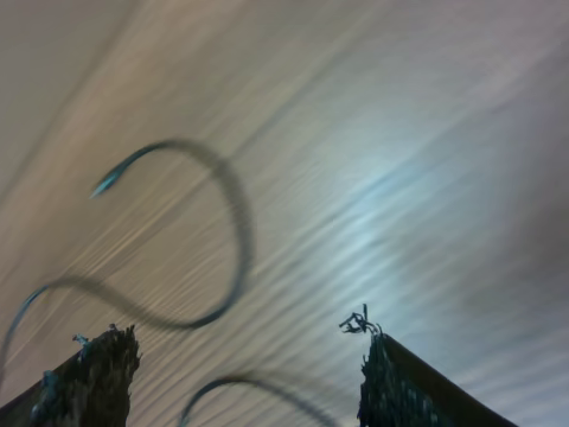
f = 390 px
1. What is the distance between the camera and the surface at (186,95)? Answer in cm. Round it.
~31 centimetres
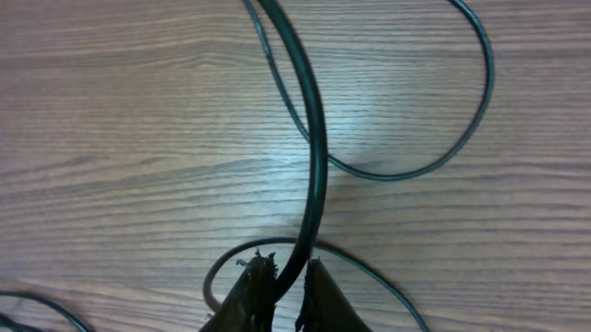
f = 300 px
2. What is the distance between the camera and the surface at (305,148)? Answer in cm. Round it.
~25 centimetres
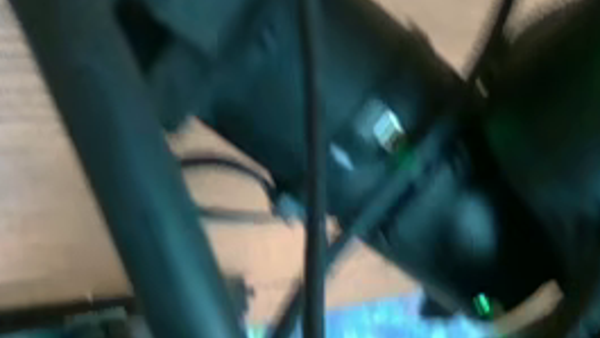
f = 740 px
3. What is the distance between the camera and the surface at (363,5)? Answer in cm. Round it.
~19 centimetres
